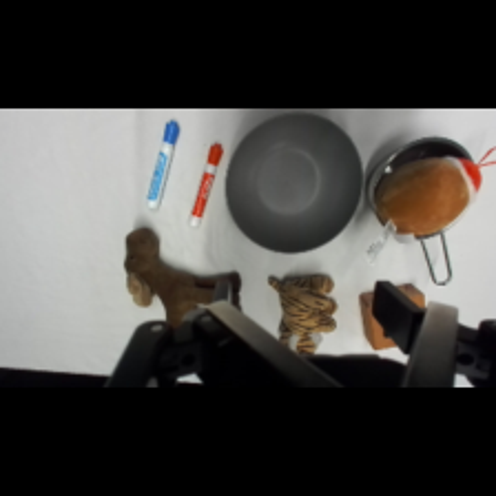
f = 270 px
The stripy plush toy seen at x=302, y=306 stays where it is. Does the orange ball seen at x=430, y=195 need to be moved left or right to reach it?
left
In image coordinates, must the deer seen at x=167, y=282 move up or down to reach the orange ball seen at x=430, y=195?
up
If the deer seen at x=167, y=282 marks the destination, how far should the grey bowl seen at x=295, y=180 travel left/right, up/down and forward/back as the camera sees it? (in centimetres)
19.2 to the left, 15.2 down and 0.9 forward
